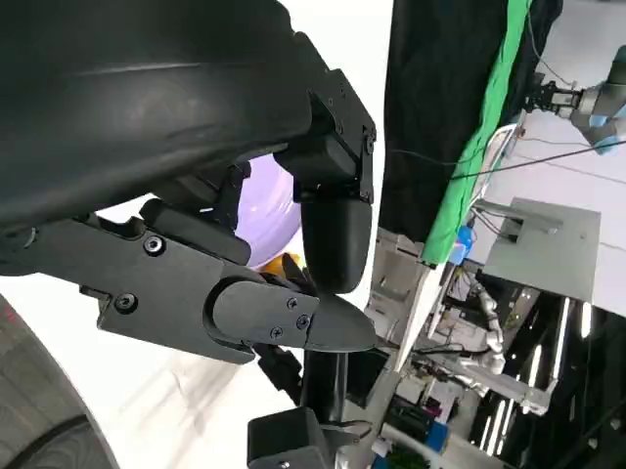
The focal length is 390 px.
Q: More than 100 mm between the camera and pixel (90, 327)?
A: Yes
Q: What's the distance to pixel (338, 367) from the camera position?
A: About 317 mm.
Q: Distance from camera to pixel (296, 224): does it exceed 600 mm?
A: No
